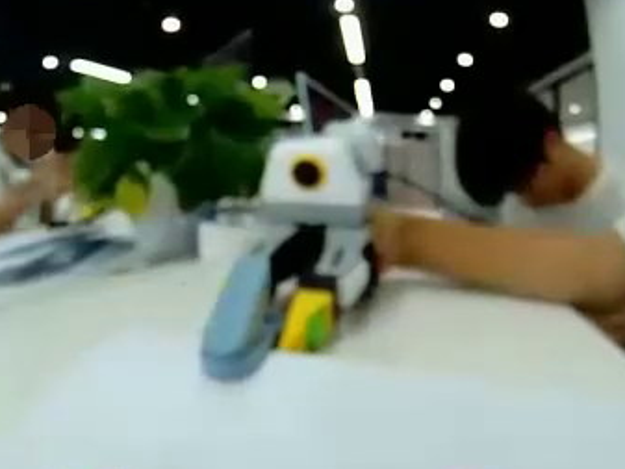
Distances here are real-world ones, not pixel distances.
1. Please give distance of point x=219, y=114 from point x=162, y=306.
28.7 cm
2. Is the distance from the camera to point x=219, y=114 smaller than the distance from the camera to point x=162, y=306?
no
3. In terms of distance to the camera, which is greater: point x=408, y=343 or point x=266, y=349?
point x=408, y=343
4. Is point x=344, y=395 at a shallower depth than point x=453, y=332?
yes
5. From the camera, how far is point x=253, y=227?
45.7 cm
